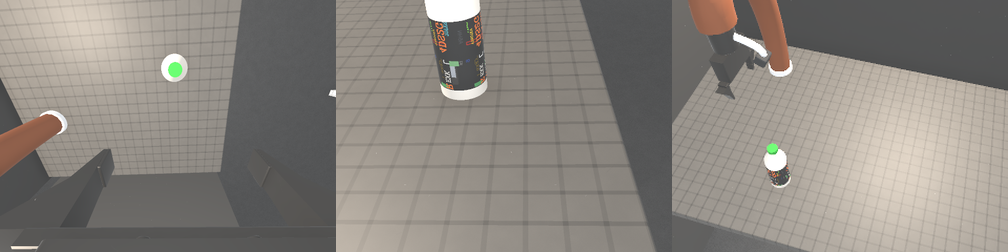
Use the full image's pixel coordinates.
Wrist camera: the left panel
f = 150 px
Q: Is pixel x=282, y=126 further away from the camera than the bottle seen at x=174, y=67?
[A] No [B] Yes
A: B
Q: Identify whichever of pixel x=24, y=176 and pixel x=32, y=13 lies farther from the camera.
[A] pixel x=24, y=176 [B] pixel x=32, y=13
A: A
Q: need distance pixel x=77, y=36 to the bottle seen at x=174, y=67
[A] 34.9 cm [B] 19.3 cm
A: A
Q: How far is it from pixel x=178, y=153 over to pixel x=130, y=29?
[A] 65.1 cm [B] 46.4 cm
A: B
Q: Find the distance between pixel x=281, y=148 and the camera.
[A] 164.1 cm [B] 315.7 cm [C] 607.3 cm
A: A
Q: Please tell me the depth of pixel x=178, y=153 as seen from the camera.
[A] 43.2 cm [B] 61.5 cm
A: B
